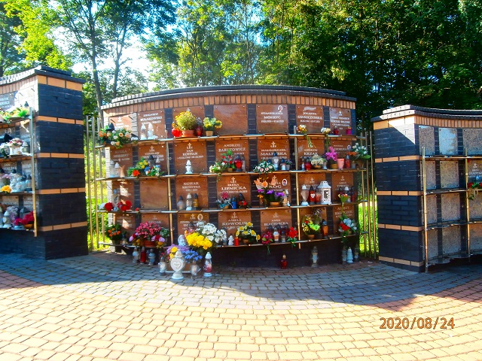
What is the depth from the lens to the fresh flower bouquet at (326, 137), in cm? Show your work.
Opposite edges: (326, 127), (326, 149)
Real span parallel to the image plane ≈ 34.6 cm
Span in the image = 149 - 127 = 22 px
Focal length ≈ 350 px
Depth = focal length × real span / span in the image = 350 × 34.6 / 22 = 550.5 cm
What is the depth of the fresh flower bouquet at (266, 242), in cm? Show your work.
Opposite edges: (263, 232), (269, 254)
Real span parallel to the image plane ≈ 32.0 cm
Span in the image = √((269 - 263)² + (254 - 232)²) = 23 px
Depth = focal length × real span / span in the image = 350 × 32.0 / 23 = 487.0 cm
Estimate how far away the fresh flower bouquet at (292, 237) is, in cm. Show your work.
Opposite edges: (292, 226), (292, 246)
Real span parallel to the image plane ≈ 29.1 cm
Span in the image = 246 - 226 = 20 px
Depth = focal length × real span / span in the image = 350 × 29.1 / 20 = 509.2 cm
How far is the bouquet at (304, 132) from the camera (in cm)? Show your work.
Opposite edges: (300, 124), (309, 148)
Real span parallel to the image plane ≈ 37.9 cm
Span in the image = √((309 - 300)² + (148 - 124)²) = 26 px
Depth = focal length × real span / span in the image = 350 × 37.9 / 26 = 510.2 cm
